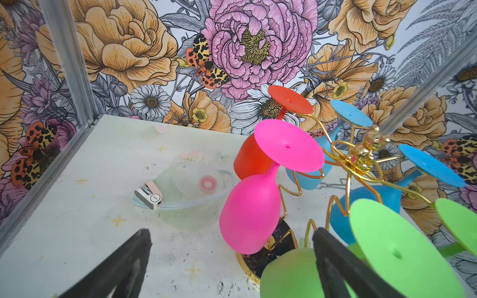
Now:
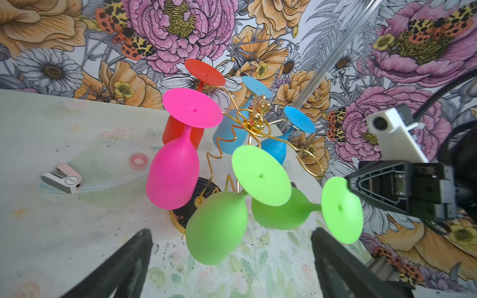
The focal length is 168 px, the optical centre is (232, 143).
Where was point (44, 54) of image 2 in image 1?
[148, 89]
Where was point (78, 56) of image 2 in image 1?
[169, 89]
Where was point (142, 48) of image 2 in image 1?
[218, 78]
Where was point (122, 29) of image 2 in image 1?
[204, 63]
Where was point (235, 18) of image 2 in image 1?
[313, 38]
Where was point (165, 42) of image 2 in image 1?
[239, 70]
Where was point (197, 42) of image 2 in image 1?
[270, 67]
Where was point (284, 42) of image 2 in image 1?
[373, 56]
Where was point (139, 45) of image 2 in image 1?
[216, 75]
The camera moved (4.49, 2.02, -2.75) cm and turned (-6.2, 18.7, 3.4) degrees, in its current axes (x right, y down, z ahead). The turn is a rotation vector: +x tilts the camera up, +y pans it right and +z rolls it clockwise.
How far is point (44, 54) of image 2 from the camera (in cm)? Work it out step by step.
In image 1: (148, 89)
Lens distortion: small, but non-square pixels can throw off triangulation
Depth by eye ≈ 43.8 cm
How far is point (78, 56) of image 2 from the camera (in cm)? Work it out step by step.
In image 1: (169, 89)
Lens distortion: small, but non-square pixels can throw off triangulation
Depth by eye ≈ 46.8 cm
